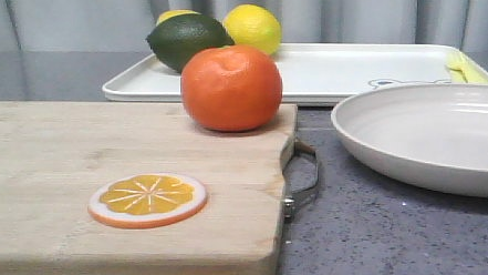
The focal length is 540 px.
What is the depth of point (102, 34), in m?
0.748
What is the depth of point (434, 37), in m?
0.759
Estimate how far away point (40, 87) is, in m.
0.788
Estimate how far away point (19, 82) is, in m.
0.764
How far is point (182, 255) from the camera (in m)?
0.231
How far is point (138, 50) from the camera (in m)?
0.752
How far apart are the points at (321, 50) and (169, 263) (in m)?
0.538
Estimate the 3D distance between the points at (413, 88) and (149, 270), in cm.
29.6
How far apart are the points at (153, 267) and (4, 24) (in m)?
0.667
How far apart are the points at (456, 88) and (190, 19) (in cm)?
29.7
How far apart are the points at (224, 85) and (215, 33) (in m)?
0.260
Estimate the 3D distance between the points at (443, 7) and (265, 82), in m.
0.467
